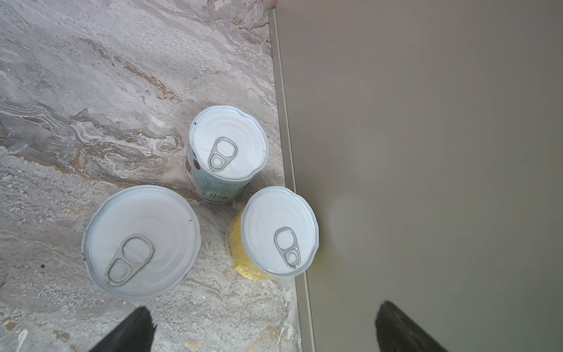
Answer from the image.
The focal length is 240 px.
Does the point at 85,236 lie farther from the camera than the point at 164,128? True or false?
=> false
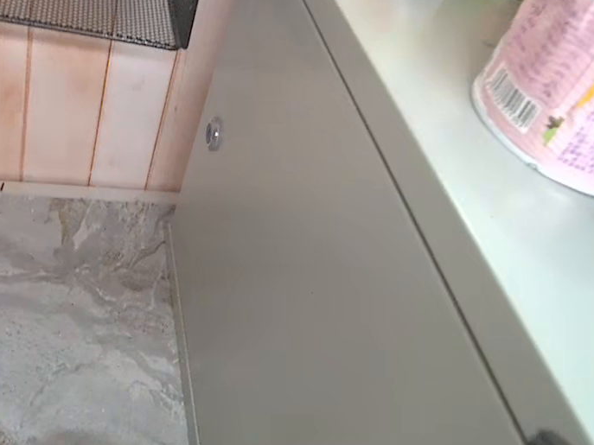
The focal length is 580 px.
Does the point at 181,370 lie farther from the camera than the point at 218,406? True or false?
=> true
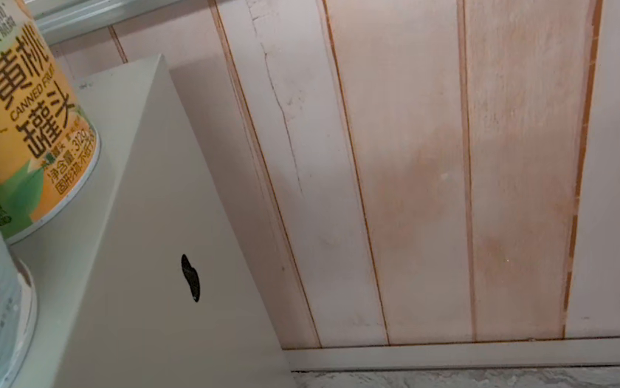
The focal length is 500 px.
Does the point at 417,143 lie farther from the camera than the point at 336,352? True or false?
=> false
